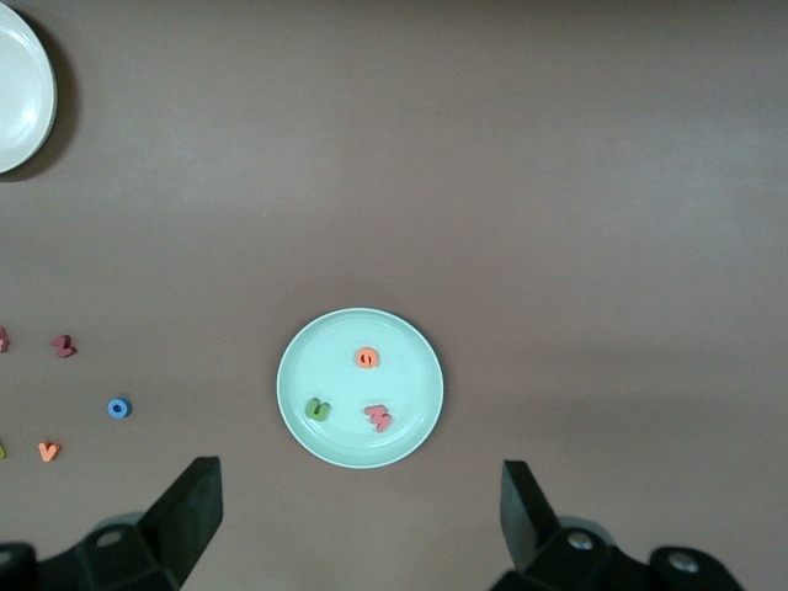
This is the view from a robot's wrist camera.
(1) Set the gripper width for the round blue plate at pixel (321, 372): how wide is it? Round it.
Solution: About 20 cm across.
(2) How far is it from the round blue plate at pixel (321, 372) over to the cream-white plate at pixel (28, 91)? Round it.
Solution: 47 cm
(3) Find the depth of the cream-white plate at pixel (28, 91). Round it.
Solution: 55 cm, roughly.
